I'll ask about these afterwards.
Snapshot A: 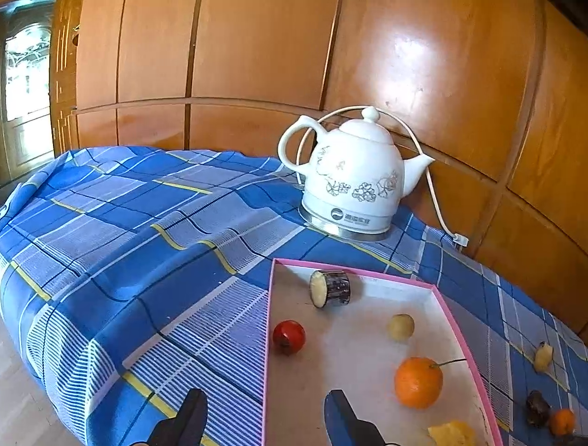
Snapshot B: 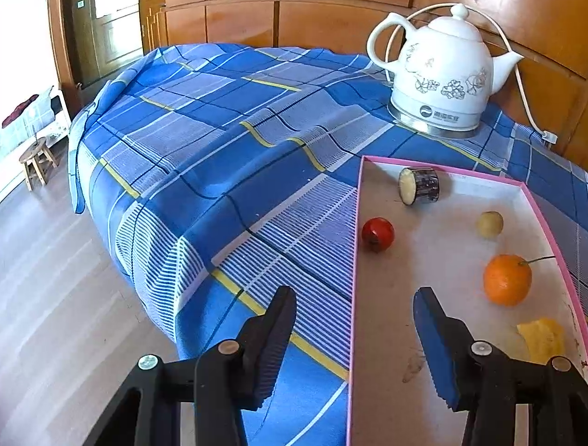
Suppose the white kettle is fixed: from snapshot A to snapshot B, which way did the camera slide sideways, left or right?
Left.
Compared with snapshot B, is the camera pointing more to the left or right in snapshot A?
Right.
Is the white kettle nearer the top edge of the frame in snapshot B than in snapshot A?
Yes.
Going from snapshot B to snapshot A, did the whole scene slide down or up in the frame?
Down.
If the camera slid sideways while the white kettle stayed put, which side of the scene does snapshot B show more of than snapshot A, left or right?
Left.
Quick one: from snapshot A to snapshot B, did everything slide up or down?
Up.
